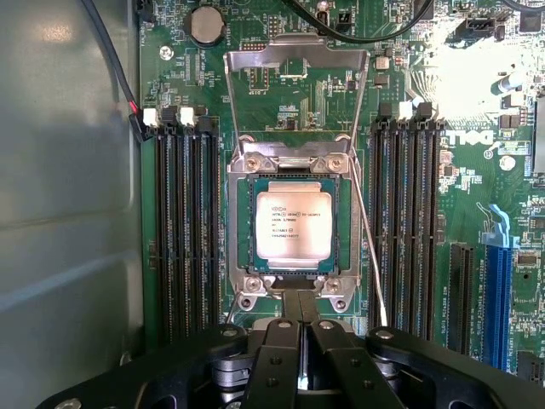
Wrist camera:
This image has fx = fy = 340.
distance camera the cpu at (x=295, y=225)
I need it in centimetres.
19 cm.
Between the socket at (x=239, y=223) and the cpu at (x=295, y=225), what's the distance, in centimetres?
3 cm.
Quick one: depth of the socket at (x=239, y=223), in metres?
0.20 m.
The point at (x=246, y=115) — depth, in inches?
8 in.
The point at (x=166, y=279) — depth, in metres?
0.20 m.
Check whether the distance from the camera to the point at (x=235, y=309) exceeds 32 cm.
No.
